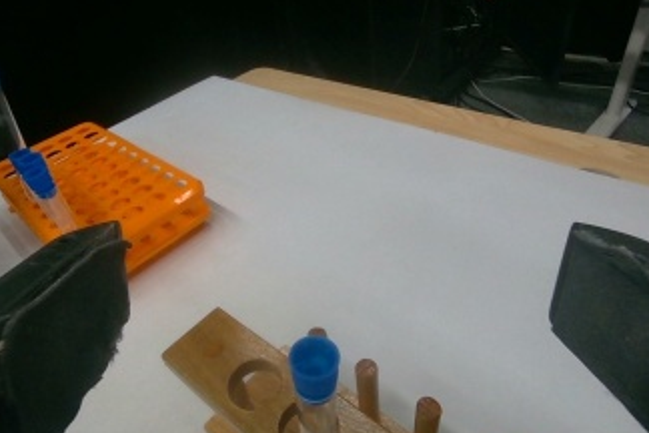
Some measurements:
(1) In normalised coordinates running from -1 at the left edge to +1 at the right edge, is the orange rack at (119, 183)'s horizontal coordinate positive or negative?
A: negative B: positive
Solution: A
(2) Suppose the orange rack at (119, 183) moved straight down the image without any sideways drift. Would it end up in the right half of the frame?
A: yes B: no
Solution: B
